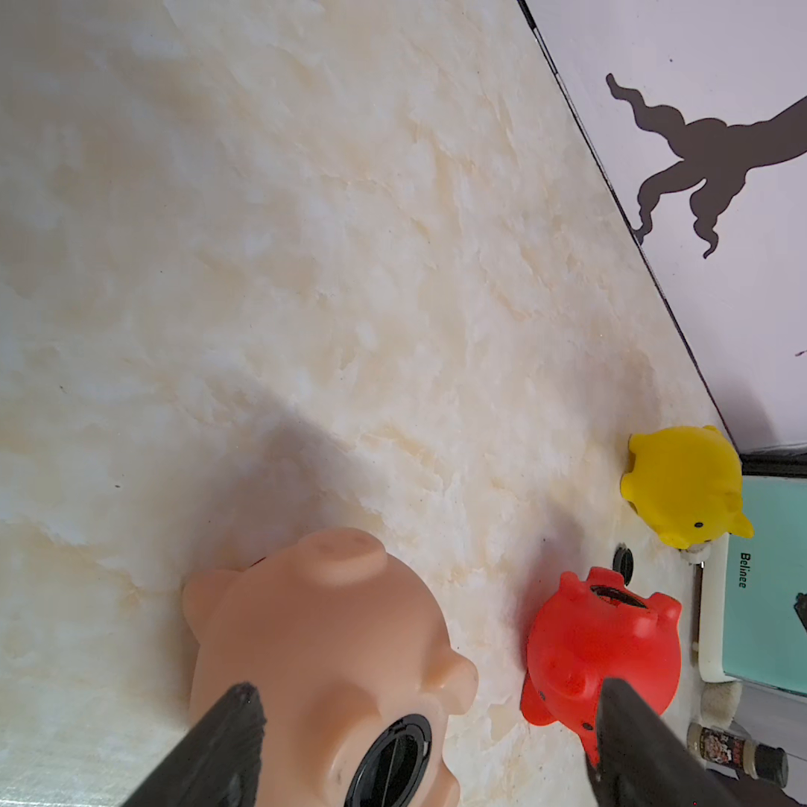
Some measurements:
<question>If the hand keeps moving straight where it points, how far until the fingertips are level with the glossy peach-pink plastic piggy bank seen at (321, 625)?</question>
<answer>~6.2 centimetres.</answer>
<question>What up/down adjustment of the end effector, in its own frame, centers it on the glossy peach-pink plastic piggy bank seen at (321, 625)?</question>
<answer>Down 4.5 centimetres.</answer>
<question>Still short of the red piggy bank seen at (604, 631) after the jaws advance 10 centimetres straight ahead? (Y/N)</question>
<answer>Y.</answer>
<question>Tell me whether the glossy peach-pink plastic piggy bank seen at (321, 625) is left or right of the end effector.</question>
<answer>Left.</answer>
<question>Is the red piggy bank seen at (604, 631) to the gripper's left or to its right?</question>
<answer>Right.</answer>
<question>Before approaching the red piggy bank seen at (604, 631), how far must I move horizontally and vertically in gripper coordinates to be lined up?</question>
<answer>Right 13.1 centimetres, down 19.6 centimetres.</answer>
